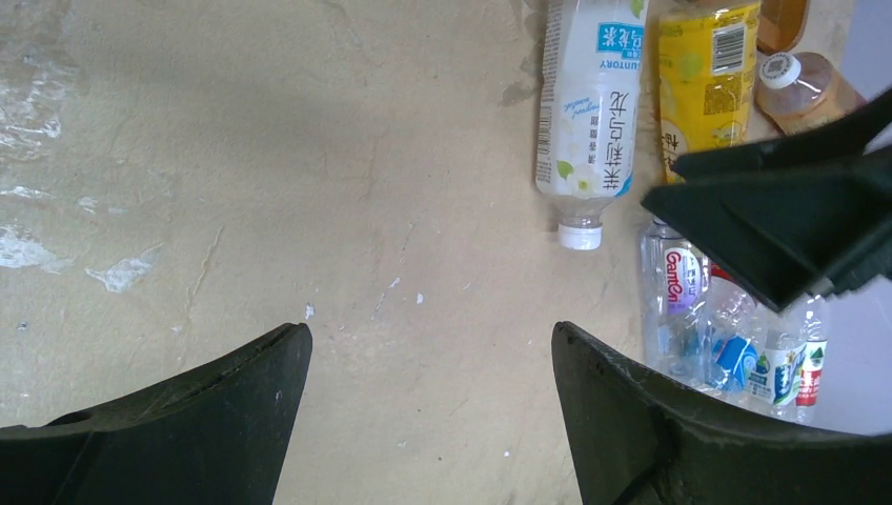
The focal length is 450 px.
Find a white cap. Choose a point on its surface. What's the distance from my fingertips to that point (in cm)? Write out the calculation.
Where the fingertips would meet: pixel (429, 330), depth ≈ 14.8 cm
White cap: pixel (581, 239), depth ≈ 31.5 cm
Ahead = object depth − fingertip depth = 31.5 − 14.8 = 16.7 cm
Right of the fingertips ≈ 9.7 cm
Down from the fingertips ≈ -3.6 cm
Total distance = √(ahead² + right² + down²) = √(16.7² + 9.7² + (-3.6)²) = 19.6 cm
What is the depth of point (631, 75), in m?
0.275
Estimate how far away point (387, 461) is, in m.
0.302
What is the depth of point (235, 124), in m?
0.216
